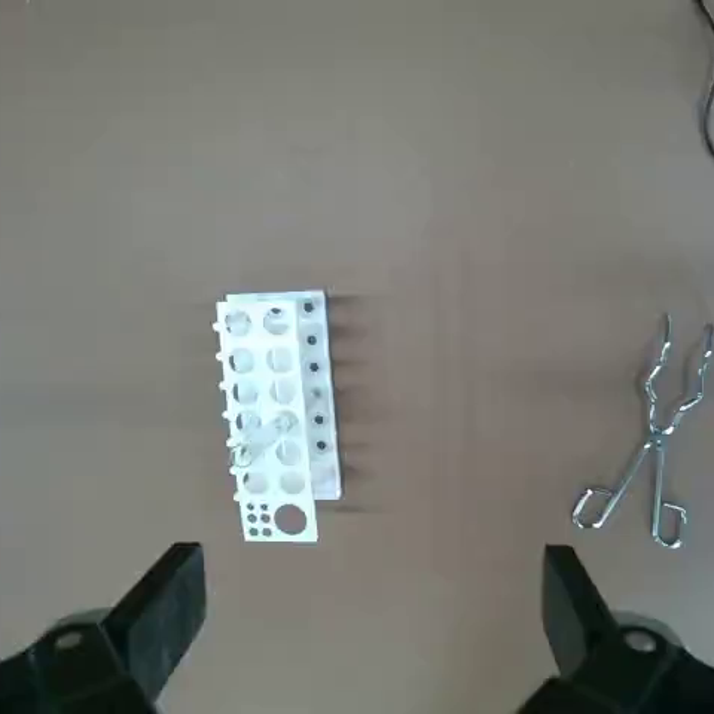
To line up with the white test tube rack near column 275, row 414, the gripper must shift left.
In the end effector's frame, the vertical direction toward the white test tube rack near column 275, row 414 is down.
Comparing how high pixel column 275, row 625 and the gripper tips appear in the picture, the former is lower.
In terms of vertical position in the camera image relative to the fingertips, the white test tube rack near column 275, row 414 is further up.
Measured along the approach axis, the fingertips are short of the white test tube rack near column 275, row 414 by 34.3 cm.
